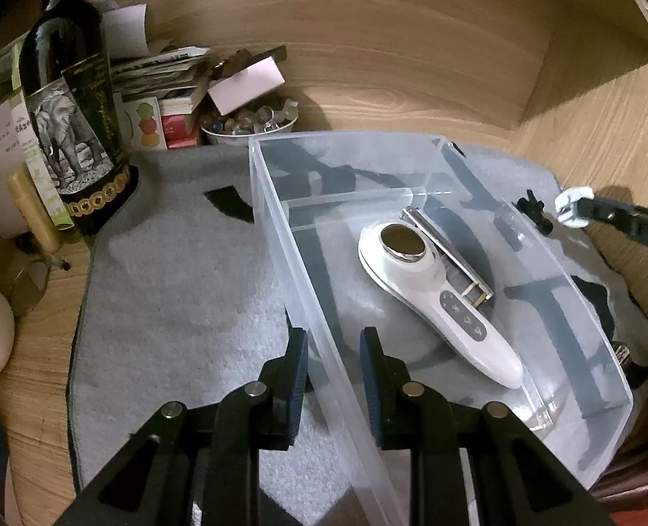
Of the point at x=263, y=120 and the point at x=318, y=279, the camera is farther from the point at x=263, y=120.
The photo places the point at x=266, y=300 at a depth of 17.4 cm.
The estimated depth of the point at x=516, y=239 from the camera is 16.1 cm.
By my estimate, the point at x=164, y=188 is 21.8 cm from the camera.
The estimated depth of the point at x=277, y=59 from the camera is 25.3 cm.
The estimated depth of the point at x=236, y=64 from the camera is 20.2 cm.
